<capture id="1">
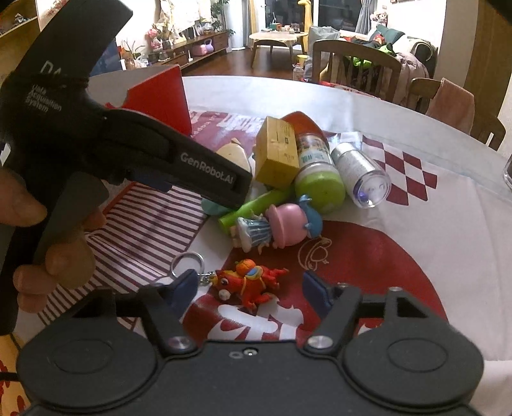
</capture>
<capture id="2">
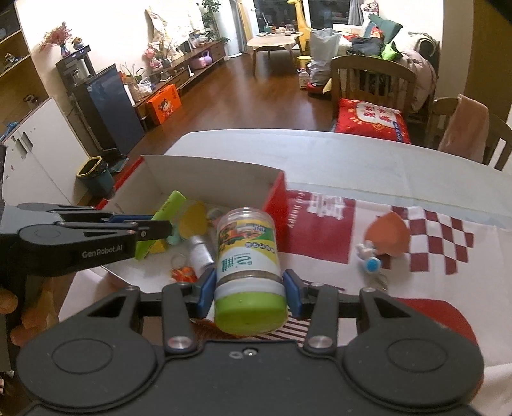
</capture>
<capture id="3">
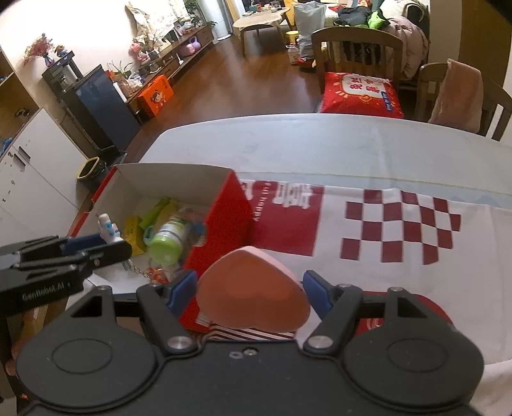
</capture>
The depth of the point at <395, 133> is three hundred ninety-nine millimetres.
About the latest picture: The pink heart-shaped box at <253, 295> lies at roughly one hundred twenty-seven millimetres from the camera.
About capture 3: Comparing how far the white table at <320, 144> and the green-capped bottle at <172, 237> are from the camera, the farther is the white table.
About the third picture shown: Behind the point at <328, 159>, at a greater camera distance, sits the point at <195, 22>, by two thousand five hundred fifty-one millimetres.
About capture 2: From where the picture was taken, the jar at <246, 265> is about one hundred twenty-two millimetres away.
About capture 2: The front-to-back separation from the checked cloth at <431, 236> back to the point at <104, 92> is one thousand three hundred thirty-five millimetres.
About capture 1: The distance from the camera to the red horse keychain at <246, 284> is one hundred sixty-five millimetres.
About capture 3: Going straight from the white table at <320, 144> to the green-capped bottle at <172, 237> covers three hundred twenty millimetres.
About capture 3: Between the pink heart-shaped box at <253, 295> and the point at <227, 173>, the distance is two hundred fourteen millimetres.
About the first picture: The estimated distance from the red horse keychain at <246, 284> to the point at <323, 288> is seventy-four millimetres.
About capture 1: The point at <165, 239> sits two hundred eleven millimetres from the camera.
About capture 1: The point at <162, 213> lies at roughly two hundred thirty-two millimetres from the camera.
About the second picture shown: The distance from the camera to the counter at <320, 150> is four hundred eighty-six millimetres.
